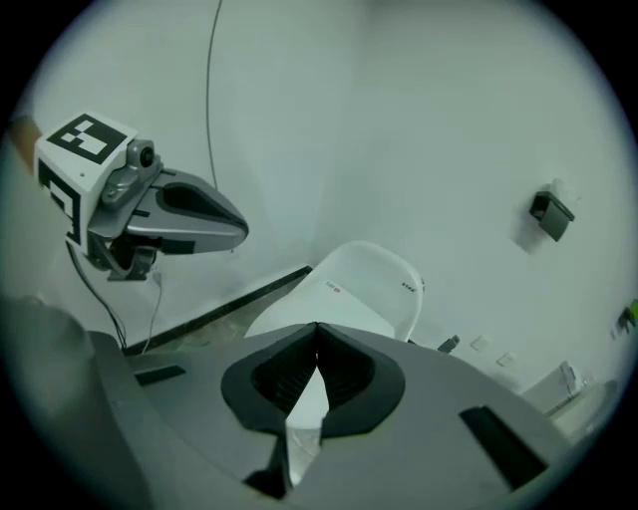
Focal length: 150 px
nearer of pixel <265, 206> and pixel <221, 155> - Pixel <221, 155>.
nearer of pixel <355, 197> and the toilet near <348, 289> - The toilet near <348, 289>.
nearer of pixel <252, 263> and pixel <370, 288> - Pixel <370, 288>.
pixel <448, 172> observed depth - 50.0 cm.
